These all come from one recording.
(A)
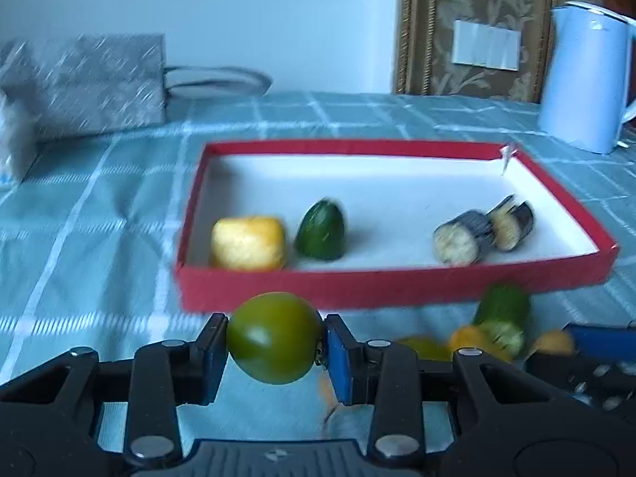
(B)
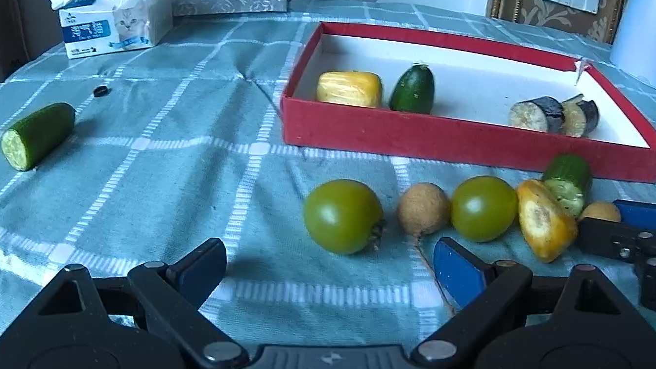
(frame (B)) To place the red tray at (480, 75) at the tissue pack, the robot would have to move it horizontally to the left in the image.
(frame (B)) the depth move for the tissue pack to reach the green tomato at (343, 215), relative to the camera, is closer
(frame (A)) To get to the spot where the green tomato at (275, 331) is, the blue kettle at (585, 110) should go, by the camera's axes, 0.482 m to the left, 0.210 m down and 0.372 m back.
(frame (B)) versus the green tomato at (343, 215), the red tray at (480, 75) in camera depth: farther
